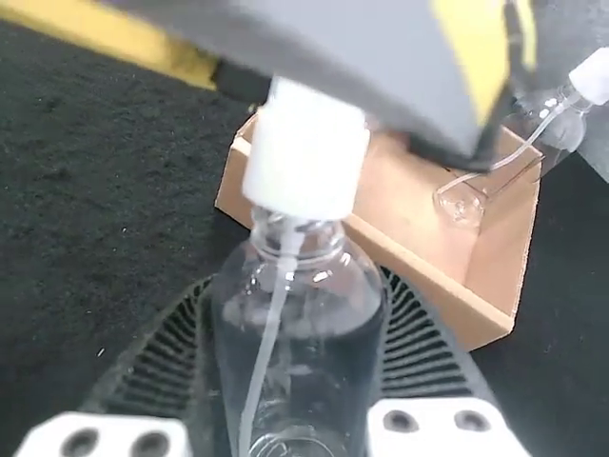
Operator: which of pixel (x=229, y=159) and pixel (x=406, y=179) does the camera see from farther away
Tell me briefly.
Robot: pixel (x=406, y=179)
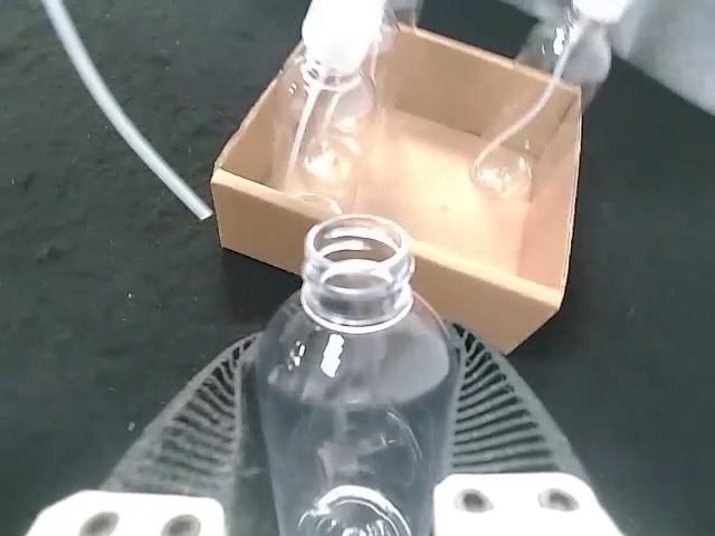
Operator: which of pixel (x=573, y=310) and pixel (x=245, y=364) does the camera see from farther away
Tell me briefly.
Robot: pixel (x=573, y=310)
